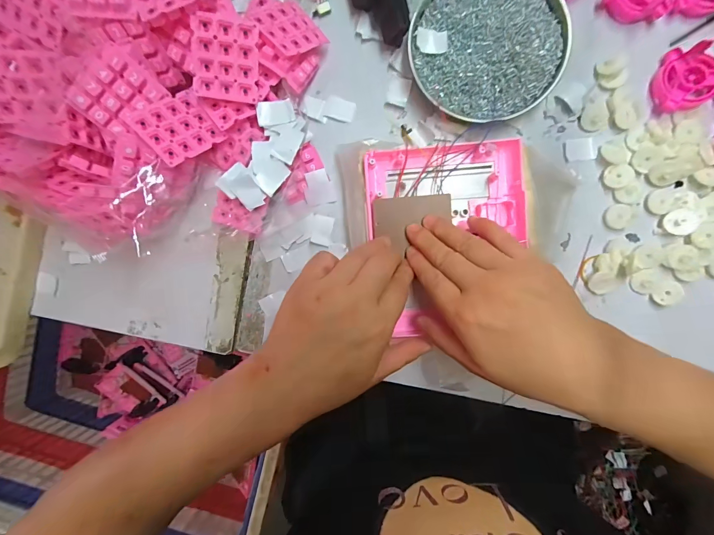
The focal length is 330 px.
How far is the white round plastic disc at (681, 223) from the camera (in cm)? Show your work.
Endpoints: (661, 222), (701, 222)
Real span ≈ 3.6 cm
Apparent span = 701 - 661 = 40 px
Distance from the camera = focal length × real span / apparent span = 330 × 3.6 / 40 = 29.7 cm
